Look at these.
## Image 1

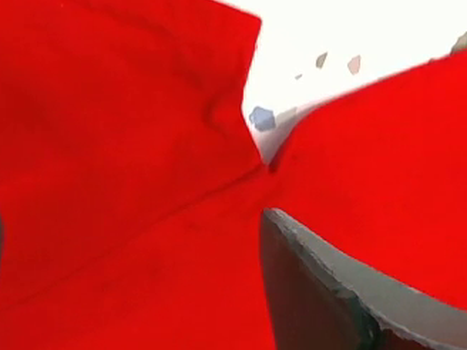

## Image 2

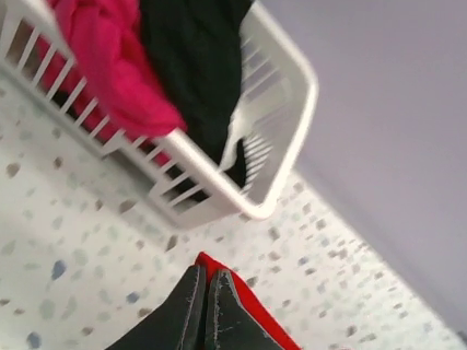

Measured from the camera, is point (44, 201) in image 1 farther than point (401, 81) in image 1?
nope
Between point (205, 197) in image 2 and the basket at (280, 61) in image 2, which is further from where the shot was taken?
the basket at (280, 61) in image 2
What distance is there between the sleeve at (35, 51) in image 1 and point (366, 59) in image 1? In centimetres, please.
16.7cm
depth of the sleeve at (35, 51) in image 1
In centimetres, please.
21.3cm
